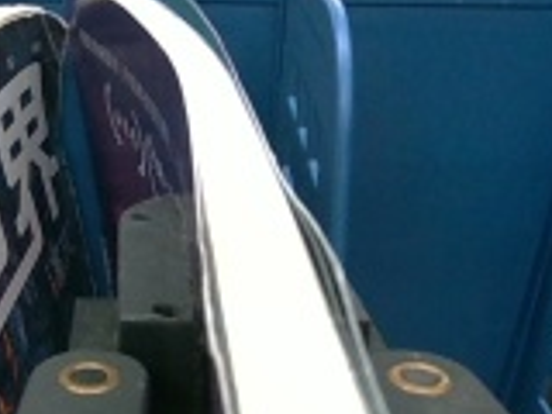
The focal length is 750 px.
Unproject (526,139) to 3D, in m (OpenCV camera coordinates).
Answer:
(0.066, -0.018, 0.218)

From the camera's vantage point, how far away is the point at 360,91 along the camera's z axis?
8.13 inches

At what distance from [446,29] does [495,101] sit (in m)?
0.025

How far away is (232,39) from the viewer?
19.7 cm

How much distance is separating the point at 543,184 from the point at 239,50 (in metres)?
0.094

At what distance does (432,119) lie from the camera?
21.2cm

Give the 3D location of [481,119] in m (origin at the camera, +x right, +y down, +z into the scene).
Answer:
(0.054, -0.024, 0.214)

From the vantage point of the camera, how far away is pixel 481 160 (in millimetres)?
219

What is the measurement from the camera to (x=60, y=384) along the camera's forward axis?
66 millimetres

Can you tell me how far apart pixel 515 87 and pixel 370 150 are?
0.131 ft

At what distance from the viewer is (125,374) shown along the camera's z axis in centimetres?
6.9

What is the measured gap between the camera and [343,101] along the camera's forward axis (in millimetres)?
119

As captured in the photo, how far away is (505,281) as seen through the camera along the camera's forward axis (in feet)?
0.782

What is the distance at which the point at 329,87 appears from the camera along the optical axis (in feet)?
0.419

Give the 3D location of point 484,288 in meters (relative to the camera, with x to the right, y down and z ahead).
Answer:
(0.061, 0.024, 0.239)
